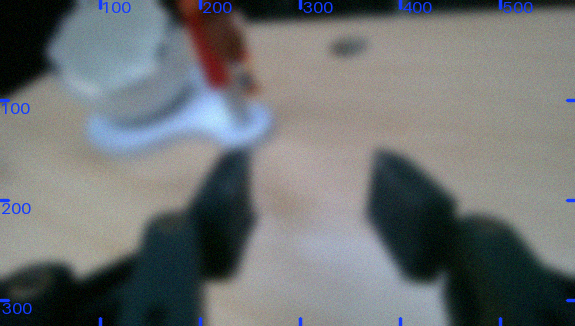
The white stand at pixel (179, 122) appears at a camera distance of 0.311 m.
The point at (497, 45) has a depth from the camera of 0.312 m.
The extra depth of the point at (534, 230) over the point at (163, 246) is 0.114 m.
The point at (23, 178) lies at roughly 0.326 m from the camera.
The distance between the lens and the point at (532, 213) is 0.182 m.
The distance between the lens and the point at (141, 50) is 0.351 m.
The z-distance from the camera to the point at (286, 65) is 0.374 m.
